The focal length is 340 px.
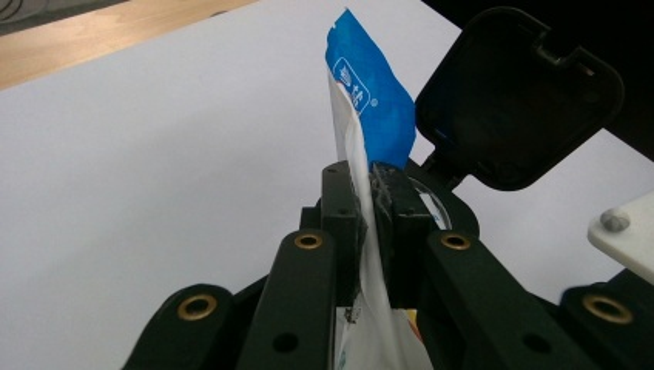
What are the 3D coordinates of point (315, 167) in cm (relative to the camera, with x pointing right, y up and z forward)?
(-1.0, 1.5, 27.3)

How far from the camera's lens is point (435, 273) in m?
0.070

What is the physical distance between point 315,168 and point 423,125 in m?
0.108

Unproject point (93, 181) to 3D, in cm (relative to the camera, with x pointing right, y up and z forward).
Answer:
(-16.1, 0.3, 22.9)

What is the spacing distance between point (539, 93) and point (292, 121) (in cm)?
19.2

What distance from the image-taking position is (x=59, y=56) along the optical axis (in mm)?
299

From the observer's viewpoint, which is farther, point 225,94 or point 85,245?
point 225,94

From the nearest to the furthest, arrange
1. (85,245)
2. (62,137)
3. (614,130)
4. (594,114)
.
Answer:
(594,114), (85,245), (62,137), (614,130)

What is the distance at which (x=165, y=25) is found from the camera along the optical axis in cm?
34.8

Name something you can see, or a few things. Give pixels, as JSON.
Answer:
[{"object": "white pouch", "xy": [358, 147]}]

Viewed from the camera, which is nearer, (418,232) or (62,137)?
(418,232)

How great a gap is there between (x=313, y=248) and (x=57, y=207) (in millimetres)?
223

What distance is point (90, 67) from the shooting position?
277mm

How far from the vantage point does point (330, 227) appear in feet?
0.268

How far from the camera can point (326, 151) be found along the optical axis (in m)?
0.283

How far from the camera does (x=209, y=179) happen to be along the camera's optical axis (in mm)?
247

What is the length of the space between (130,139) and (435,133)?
21.9 cm

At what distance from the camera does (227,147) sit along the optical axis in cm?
26.5
